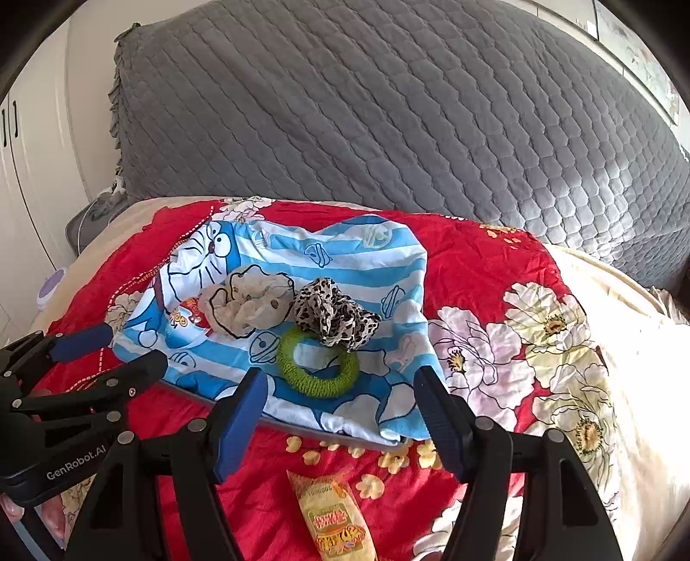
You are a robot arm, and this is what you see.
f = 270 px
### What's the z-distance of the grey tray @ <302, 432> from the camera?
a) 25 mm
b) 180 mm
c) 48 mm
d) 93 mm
b) 180 mm

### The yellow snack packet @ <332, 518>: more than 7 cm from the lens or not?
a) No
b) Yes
b) Yes

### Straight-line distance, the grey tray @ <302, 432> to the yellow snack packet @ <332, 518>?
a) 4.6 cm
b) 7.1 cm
b) 7.1 cm

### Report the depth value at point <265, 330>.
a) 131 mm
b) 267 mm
b) 267 mm

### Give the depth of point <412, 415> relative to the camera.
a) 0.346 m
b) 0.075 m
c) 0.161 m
c) 0.161 m

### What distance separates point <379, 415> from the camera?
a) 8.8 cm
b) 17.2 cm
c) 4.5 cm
b) 17.2 cm

